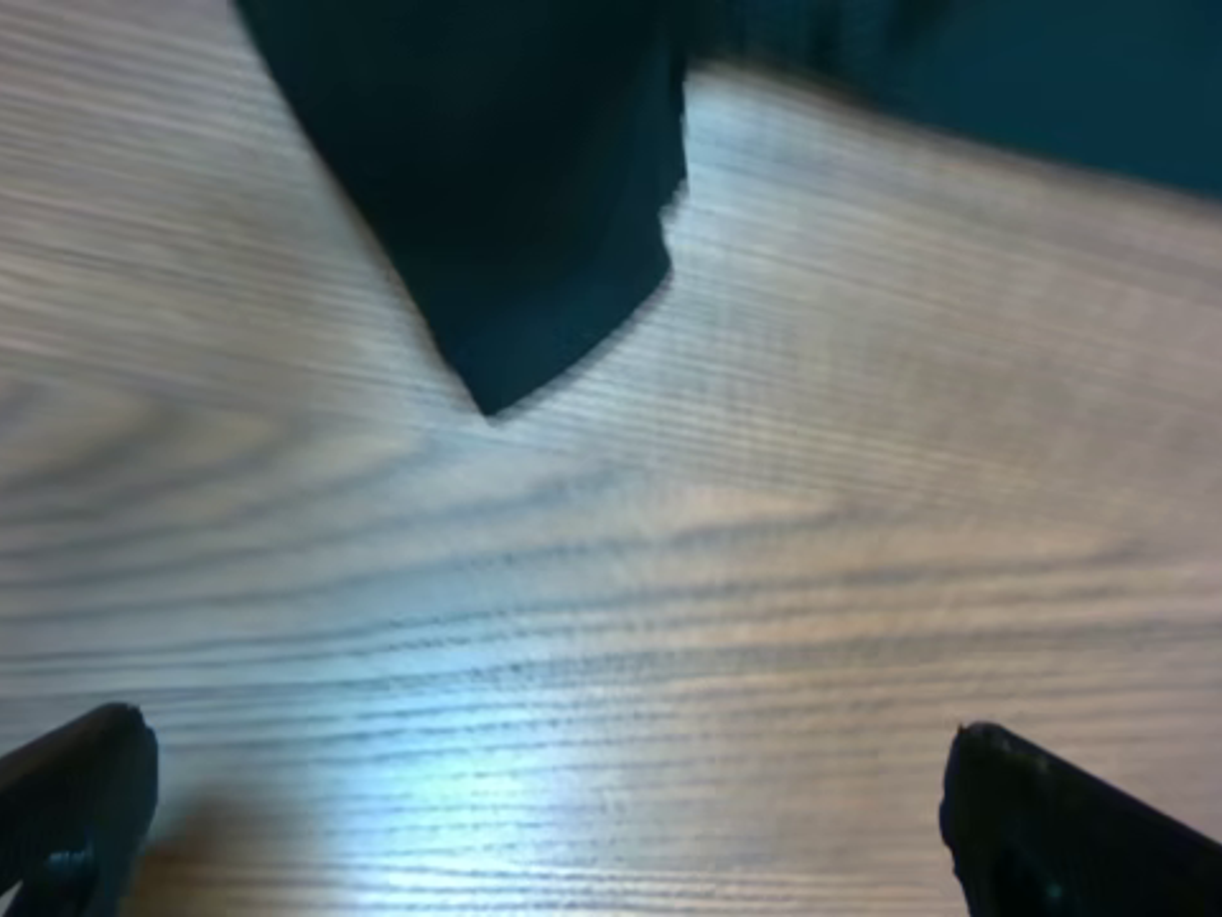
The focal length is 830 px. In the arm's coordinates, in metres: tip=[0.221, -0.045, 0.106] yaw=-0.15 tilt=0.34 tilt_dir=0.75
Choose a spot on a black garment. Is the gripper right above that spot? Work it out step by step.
Black garment: at (487, 110)
Spot straight below the gripper: (448, 498)
Gap right in the image ≈ 0.009 m
Gap up in the image ≈ 0.094 m
Image right, in the arm's axes = (cos(yaw), sin(yaw)) = (cos(-0.15), sin(-0.15)) = (0.989, -0.149)
Image up, in the arm's axes = (-sin(yaw), cos(yaw)) = (0.149, 0.989)
Move = gap right · image right + gap up · image up = 0.009 · (0.989, -0.149) + 0.094 · (0.149, 0.989) = (0.023, 0.092) m
New position = tip + move = (0.221, -0.045) + (0.023, 0.092) = (0.244, 0.047) m
Length of the move = √(0.023² + 0.092²) = 0.095 m
Lined up (within 0.02 m)? 0.095 ≥ 0.02, so no
